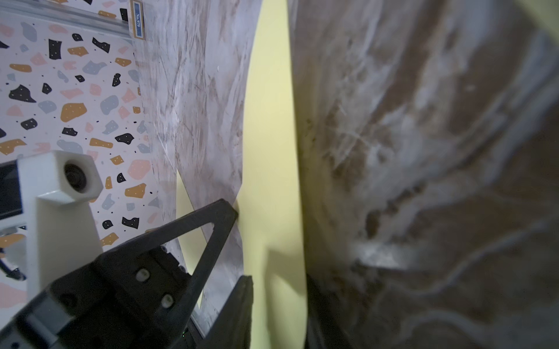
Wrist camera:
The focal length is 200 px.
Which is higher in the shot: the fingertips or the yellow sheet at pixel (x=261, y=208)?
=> The yellow sheet at pixel (x=261, y=208)
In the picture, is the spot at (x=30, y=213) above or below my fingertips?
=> Above
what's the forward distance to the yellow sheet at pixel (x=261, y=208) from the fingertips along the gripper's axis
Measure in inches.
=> Around 1.3 inches
